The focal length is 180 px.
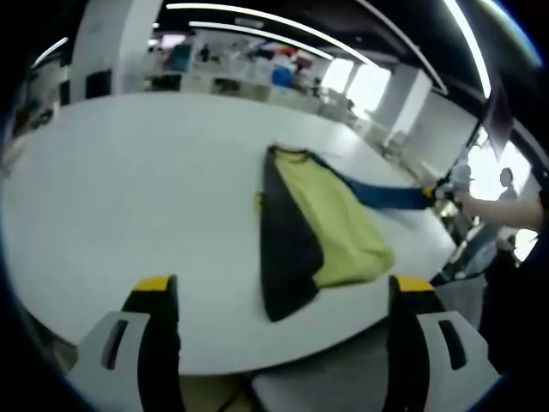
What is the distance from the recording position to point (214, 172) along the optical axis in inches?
15.43

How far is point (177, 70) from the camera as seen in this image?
1.535 meters

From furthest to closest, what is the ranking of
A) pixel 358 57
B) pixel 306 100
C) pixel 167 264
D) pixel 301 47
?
1. pixel 301 47
2. pixel 358 57
3. pixel 306 100
4. pixel 167 264

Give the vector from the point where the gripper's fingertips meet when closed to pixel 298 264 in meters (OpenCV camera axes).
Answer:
(0.028, 0.047, 0.143)

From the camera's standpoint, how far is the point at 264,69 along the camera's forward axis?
78.20 inches

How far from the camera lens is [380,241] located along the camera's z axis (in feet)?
1.186

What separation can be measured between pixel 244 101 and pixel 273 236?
0.909m

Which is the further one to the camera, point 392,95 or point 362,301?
point 392,95

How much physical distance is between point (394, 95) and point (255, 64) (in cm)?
357.5

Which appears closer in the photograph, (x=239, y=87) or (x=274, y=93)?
(x=274, y=93)

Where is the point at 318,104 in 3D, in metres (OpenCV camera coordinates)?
(0.555, -1.436, 2.412)

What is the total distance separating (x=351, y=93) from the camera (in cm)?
558.7

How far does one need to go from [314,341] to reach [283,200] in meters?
0.265

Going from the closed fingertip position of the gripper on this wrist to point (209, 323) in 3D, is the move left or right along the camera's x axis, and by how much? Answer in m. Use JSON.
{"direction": "left", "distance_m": 0.086}

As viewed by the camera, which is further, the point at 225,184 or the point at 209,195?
the point at 225,184

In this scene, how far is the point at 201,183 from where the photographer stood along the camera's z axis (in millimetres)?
353

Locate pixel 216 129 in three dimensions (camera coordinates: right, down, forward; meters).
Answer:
(-0.219, -0.244, 0.560)

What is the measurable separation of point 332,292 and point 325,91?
9.168 ft

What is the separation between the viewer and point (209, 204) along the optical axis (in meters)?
0.321

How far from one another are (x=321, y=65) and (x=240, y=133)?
8.510m

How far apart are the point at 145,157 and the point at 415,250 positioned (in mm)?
769

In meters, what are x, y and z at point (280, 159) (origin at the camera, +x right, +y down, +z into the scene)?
(-0.001, -0.119, 0.514)

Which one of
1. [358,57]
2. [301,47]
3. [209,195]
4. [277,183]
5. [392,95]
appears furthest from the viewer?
[301,47]

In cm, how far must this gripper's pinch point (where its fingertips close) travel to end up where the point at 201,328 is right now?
14.8

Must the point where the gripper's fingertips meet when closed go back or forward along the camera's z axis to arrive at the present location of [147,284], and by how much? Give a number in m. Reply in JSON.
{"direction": "back", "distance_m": 0.043}

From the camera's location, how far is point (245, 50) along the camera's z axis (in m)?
5.345

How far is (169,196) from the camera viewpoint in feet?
0.984
